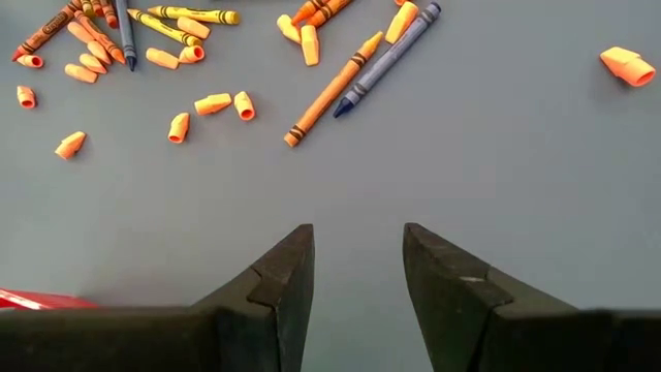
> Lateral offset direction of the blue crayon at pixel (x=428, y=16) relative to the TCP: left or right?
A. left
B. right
B.
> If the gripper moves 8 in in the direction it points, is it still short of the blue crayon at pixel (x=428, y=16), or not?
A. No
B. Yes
A.
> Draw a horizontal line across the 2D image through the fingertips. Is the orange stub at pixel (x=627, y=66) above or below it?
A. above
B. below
A.
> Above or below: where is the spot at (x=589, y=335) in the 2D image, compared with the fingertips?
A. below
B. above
A.
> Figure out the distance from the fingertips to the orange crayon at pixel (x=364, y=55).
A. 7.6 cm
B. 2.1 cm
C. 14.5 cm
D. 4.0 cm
C.
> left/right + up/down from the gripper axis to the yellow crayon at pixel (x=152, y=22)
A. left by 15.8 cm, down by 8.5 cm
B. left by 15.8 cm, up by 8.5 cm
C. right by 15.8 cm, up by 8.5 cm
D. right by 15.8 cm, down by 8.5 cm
B.
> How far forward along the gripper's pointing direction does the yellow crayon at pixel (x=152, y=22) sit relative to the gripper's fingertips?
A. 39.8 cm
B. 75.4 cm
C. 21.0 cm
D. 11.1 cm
C.
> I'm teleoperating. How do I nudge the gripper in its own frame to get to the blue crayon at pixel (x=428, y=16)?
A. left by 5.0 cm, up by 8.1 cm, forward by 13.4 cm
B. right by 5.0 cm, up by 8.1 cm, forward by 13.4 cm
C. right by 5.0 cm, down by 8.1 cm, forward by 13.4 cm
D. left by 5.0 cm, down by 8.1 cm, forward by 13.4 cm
B.
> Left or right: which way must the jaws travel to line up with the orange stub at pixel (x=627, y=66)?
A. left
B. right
B.
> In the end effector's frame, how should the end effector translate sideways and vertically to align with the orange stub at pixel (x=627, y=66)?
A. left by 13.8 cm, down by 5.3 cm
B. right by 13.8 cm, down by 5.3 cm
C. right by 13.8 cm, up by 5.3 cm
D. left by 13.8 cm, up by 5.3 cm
C.
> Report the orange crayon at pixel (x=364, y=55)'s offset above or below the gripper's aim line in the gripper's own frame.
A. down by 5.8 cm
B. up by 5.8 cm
B.
